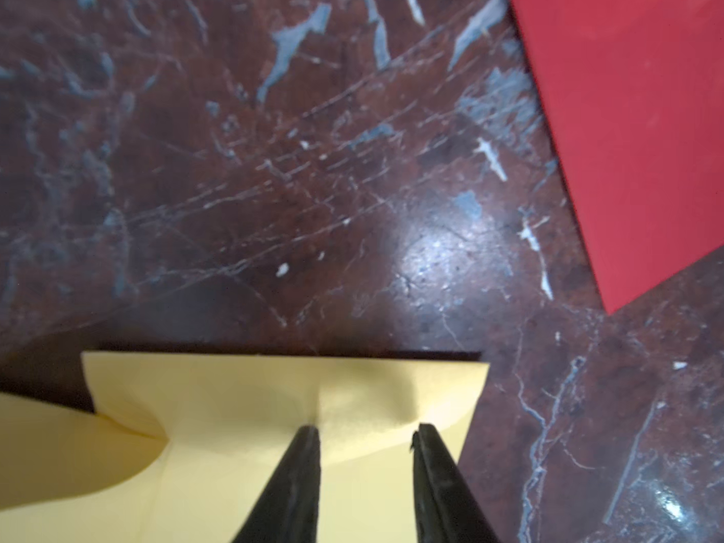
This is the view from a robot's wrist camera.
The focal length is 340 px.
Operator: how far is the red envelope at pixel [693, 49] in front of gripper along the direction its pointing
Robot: 26 millimeters
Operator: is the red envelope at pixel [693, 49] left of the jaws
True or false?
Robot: false
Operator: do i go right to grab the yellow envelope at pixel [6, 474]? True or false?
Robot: false
